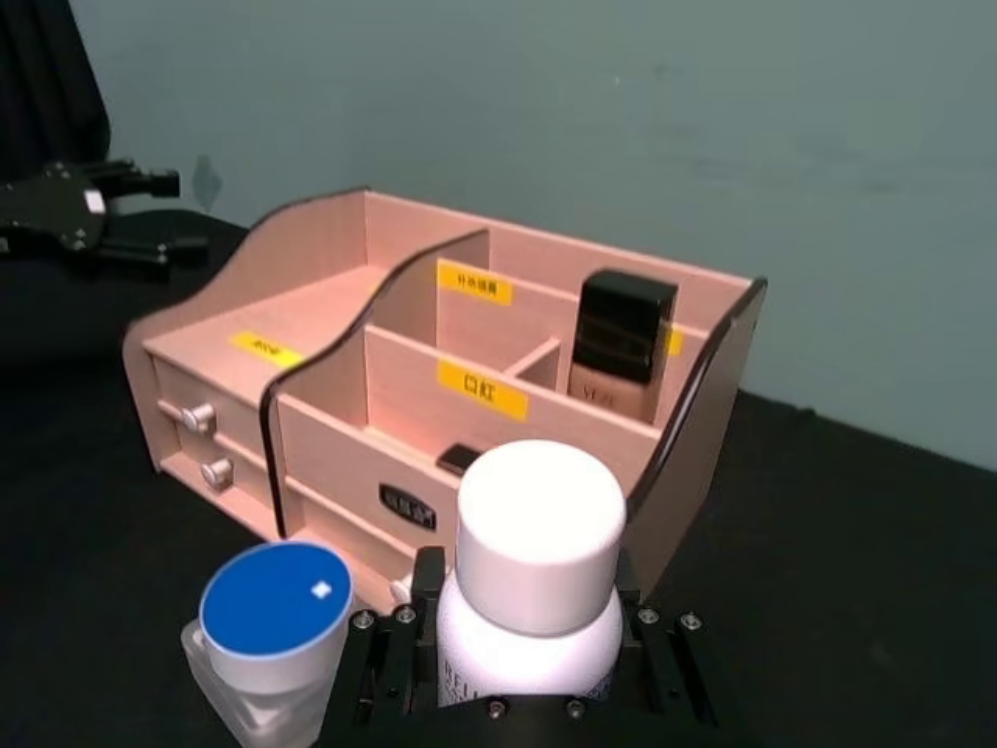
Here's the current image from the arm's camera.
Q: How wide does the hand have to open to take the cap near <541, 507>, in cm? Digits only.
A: 3.1
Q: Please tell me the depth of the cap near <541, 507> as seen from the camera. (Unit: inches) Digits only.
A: 4.8
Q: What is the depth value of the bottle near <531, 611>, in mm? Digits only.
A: 116
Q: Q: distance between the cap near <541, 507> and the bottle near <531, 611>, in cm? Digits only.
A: 2.0
